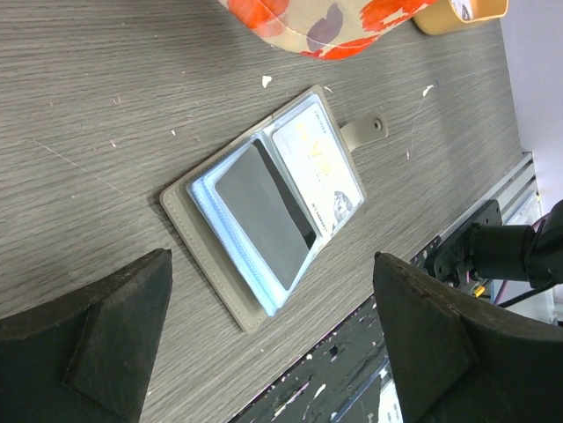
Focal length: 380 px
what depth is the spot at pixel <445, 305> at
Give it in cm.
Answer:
9.0 centimeters
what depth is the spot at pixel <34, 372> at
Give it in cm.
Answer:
6.5 centimeters
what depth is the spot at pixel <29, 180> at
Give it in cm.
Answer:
16.6 centimeters
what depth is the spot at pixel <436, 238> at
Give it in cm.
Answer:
41.3 centimeters
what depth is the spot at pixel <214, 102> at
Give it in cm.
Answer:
23.2 centimeters
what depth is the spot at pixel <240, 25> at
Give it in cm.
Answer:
24.9 centimeters
